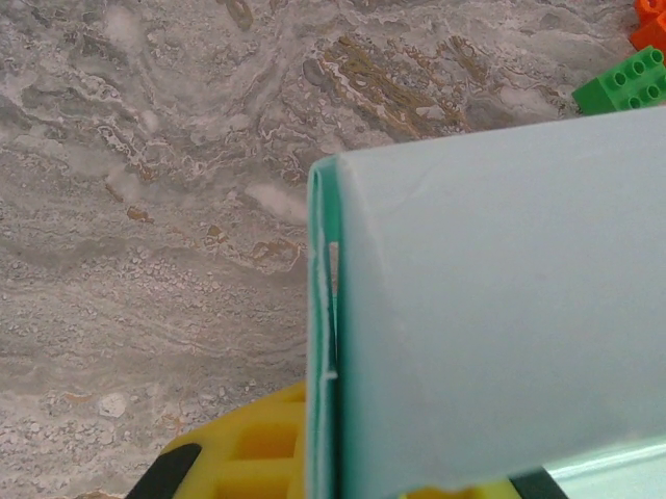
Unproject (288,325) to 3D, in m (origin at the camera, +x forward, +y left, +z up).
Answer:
(0.191, 0.023, -0.035)

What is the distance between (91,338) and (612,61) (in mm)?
330

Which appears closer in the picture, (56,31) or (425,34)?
(56,31)

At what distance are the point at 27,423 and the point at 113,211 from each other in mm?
93

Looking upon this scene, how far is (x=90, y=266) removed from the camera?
0.578ft

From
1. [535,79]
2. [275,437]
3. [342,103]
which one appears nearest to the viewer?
[275,437]

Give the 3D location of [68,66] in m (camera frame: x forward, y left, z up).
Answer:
(0.185, 0.124, 0.084)

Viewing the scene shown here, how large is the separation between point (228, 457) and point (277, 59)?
0.195 m

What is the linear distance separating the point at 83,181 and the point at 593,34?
11.90 inches

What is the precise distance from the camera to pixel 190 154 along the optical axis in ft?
0.629

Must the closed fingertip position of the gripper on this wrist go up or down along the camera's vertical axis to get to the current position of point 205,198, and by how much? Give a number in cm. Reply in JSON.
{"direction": "up", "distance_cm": 5.9}

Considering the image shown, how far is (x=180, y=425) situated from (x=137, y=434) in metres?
0.017

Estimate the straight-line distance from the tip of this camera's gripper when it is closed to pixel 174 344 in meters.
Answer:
0.114

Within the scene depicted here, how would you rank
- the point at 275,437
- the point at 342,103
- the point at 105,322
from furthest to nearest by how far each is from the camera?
the point at 342,103 > the point at 105,322 > the point at 275,437

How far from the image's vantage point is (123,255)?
0.180 m

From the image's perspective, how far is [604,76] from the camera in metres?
0.226

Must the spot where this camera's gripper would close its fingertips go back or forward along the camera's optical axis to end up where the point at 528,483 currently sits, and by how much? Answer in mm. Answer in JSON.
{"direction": "back", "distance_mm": 39}

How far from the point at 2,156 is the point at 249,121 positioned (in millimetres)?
107

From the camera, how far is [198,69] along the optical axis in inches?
7.77

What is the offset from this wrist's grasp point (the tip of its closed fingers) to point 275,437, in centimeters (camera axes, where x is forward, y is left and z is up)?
(-2.2, 1.2, 0.2)

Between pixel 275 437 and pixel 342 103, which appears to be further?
pixel 342 103

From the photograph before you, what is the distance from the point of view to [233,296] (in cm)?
18.8

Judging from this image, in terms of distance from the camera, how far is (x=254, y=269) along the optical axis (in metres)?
0.191

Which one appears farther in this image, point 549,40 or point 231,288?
point 549,40

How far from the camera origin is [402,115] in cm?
21.8

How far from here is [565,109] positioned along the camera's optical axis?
0.242 m

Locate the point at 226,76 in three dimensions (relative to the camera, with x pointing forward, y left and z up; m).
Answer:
(0.200, 0.055, 0.086)
